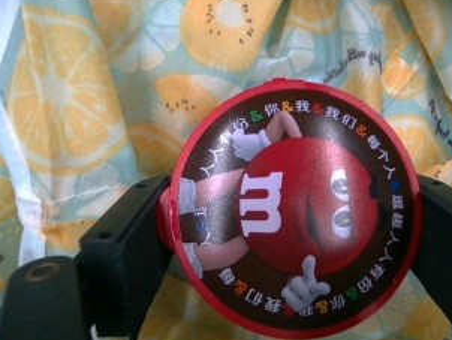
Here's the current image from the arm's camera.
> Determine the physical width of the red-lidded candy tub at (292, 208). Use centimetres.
It measures about 6.5cm.
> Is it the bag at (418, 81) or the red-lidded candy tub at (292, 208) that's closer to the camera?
The red-lidded candy tub is closer to the camera.
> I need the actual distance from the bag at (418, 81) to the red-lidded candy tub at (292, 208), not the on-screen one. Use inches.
My estimate is 4.8in.
